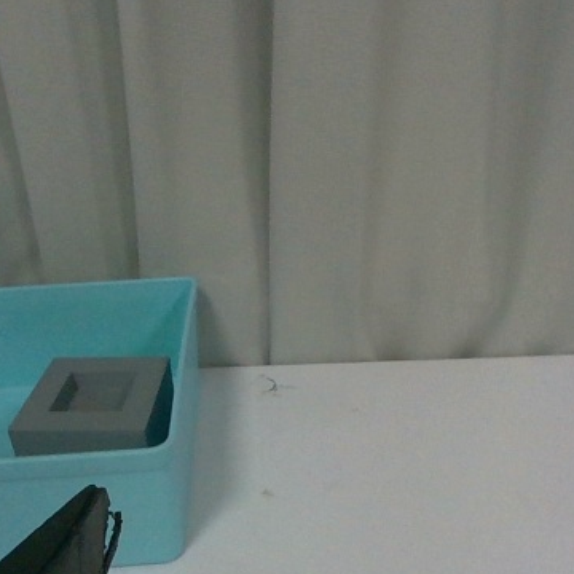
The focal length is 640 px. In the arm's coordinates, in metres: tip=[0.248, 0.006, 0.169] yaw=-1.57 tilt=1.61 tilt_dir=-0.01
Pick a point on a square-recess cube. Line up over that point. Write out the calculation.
Square-recess cube: at (91, 404)
Going straight down, the gripper lands: below the picture
Error right in the picture: about -0.155 m
Error up in the picture: about 0.309 m
Picture right, in the arm's axes = (cos(yaw), sin(yaw)) = (cos(-1.57), sin(-1.57)) = (0.001, -1.000)
Picture up, in the arm's axes = (-sin(yaw), cos(yaw)) = (1.000, 0.001)
Move = error right * picture right + error up * picture up = -0.155 * (0.001, -1.000) + 0.309 * (1.000, 0.001) = (0.309, 0.155) m
Target = tip + move = (0.248, 0.006) + (0.309, 0.155) = (0.557, 0.161) m
Length of the move = sqrt(0.309^2 + 0.155^2) = 0.346 m
Lined up before the move (within 0.02 m)? 0.346 >= 0.02, so no
